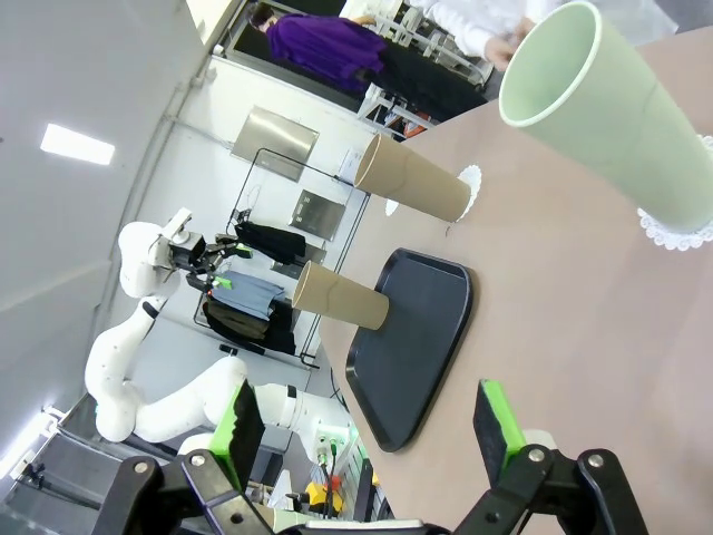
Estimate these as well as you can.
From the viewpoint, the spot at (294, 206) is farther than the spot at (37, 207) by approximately 7.2 ft.
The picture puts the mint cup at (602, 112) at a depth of 0.5 ft.
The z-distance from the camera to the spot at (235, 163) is 13.2 ft.
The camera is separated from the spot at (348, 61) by 6.9 ft.
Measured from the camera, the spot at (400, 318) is 2.1 ft away.
